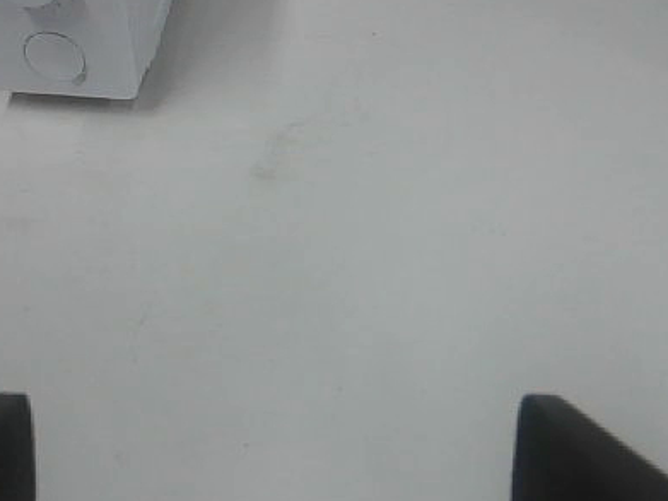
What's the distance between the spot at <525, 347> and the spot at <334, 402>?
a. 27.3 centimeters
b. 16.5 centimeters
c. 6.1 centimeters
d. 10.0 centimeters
d.
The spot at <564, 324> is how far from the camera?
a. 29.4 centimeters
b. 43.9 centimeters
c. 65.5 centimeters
b.
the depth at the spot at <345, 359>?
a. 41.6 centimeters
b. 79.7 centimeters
a.
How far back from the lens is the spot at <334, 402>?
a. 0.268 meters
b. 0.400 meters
b.
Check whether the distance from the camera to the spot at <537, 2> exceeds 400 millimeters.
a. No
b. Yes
b.
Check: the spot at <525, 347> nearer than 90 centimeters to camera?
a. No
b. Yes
b.
